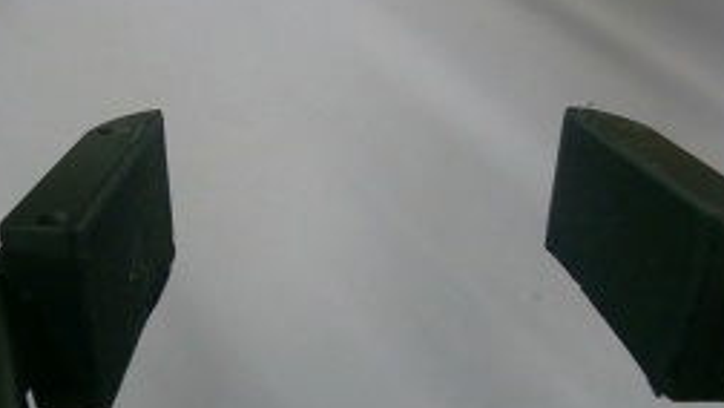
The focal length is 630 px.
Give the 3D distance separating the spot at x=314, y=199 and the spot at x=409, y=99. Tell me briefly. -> That's roughly 4.4 centimeters.
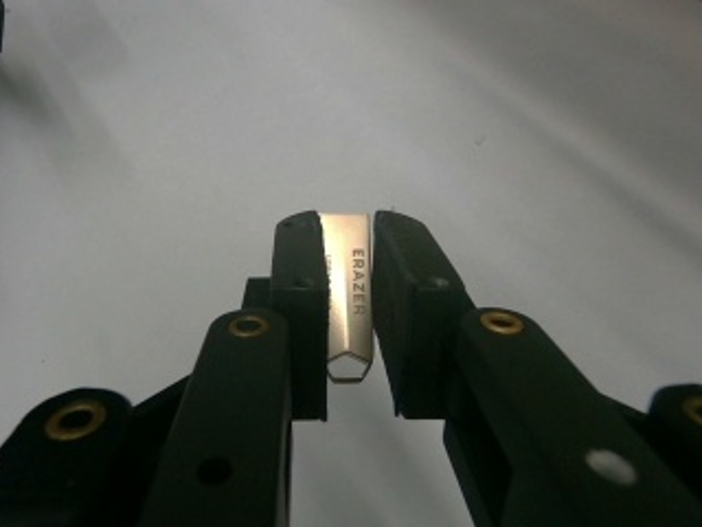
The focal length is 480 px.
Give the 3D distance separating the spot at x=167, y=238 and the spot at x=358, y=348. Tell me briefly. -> That's roughly 12.0 centimeters.
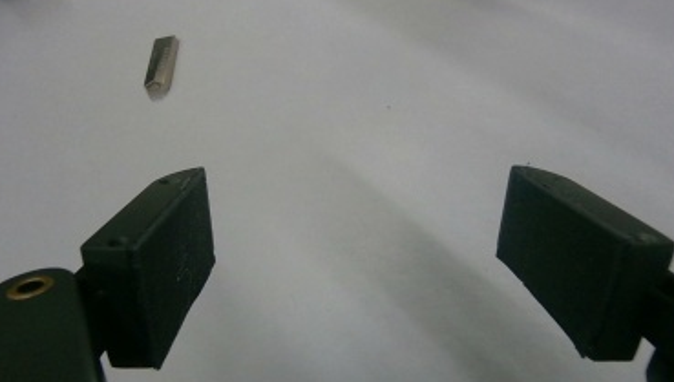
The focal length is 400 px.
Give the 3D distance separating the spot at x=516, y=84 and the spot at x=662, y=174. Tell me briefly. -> That's roughly 6.0 centimeters.
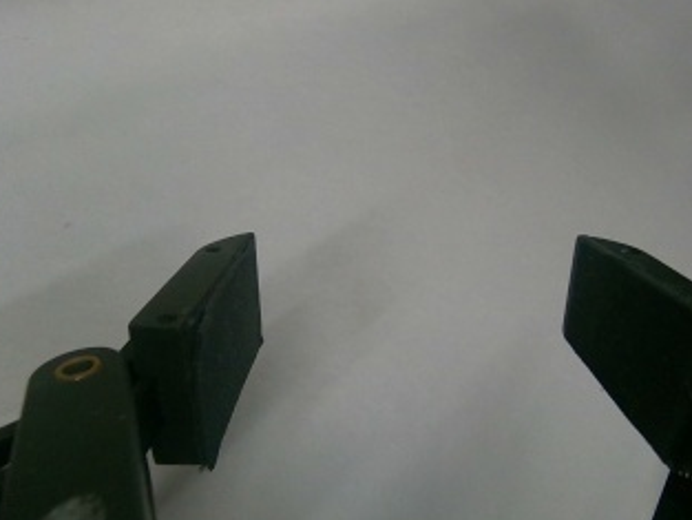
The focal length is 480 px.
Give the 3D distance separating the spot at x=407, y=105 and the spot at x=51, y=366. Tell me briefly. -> That's roughly 17.3 centimeters.
